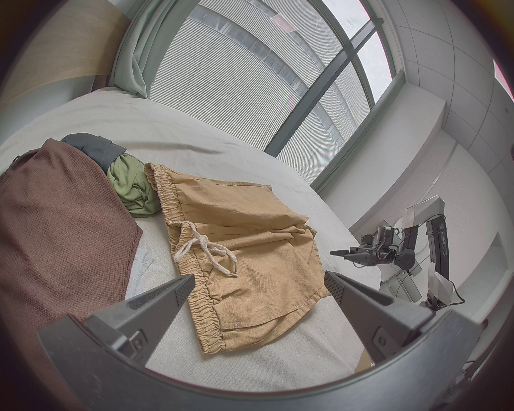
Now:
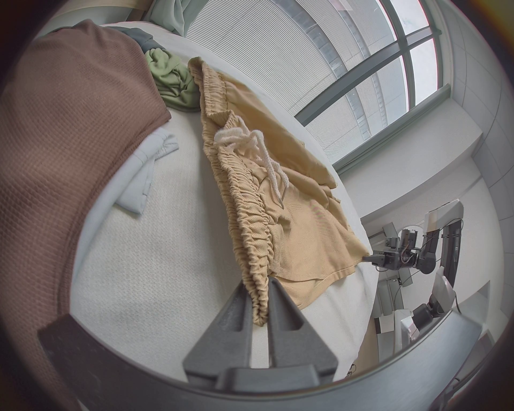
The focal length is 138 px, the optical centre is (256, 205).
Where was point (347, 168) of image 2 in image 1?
[328, 181]
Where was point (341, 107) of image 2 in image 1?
[310, 123]
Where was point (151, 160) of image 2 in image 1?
[139, 279]
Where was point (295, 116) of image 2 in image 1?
[267, 148]
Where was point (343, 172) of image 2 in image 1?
[325, 186]
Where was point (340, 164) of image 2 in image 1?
[320, 180]
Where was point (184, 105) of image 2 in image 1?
[149, 214]
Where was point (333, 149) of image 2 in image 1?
[311, 165]
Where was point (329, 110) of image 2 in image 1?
[298, 131]
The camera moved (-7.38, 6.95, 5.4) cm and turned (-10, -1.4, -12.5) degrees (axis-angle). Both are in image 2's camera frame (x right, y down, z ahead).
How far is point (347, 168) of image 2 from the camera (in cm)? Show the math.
In image 1: (328, 181)
Lens distortion: too large to triangulate
Depth by eye ~ 180.2 cm
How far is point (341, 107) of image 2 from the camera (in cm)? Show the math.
In image 1: (310, 123)
Lens distortion: too large to triangulate
Depth by eye ~ 112.9 cm
